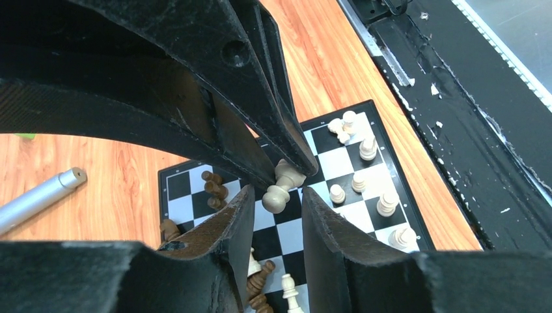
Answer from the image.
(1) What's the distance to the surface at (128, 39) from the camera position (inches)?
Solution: 3 in
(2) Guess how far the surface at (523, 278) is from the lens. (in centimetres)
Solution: 3 cm
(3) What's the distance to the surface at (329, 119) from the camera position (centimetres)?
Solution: 33 cm
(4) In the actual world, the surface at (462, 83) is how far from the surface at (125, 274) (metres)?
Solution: 0.37 m
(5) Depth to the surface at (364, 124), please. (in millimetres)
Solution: 314 mm
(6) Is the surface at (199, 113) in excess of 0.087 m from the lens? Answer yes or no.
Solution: Yes
